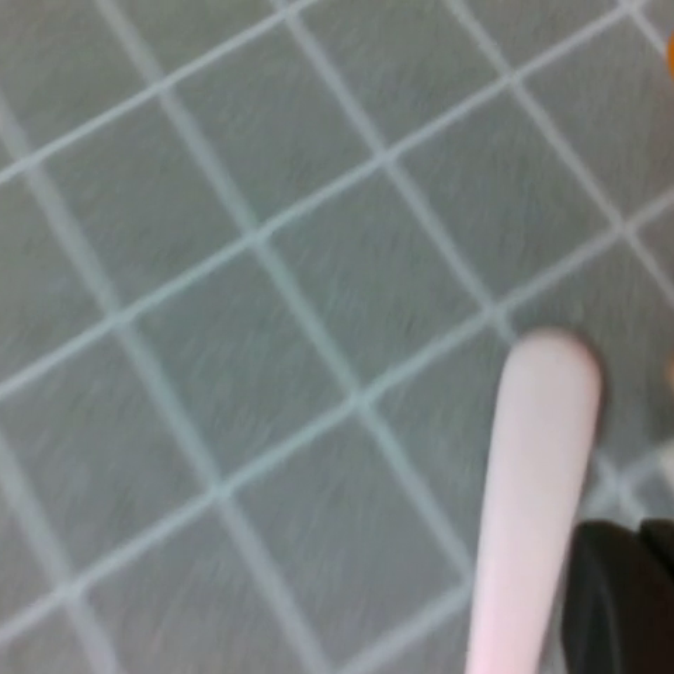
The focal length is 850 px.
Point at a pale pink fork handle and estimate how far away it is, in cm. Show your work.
Location: (549, 393)
Edges: (484, 498), (575, 511)
Apparent size = sqrt((575 - 484)^2 + (511 - 498)^2) = 92 px
Physical size: about 2.1 cm
Depth = focal length * physical size / apparent size = 850 * 2.1 / 92 = 19.4 cm
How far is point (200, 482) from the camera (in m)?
0.207
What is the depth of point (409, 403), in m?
0.212
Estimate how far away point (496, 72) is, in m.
0.236
